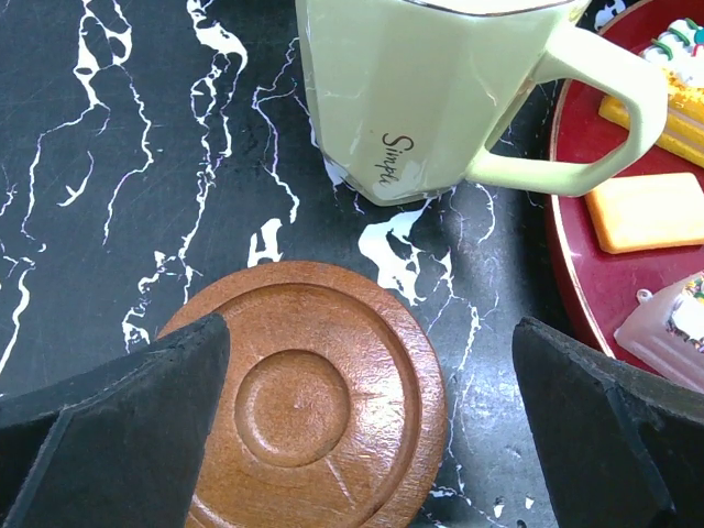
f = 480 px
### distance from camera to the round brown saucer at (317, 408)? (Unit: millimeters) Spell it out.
One hundred seventy-two millimetres.

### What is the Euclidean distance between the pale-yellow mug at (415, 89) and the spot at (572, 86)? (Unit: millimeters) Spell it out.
One hundred twenty-eight millimetres.

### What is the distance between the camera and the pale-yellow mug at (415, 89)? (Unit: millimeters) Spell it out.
One hundred twenty-eight millimetres.

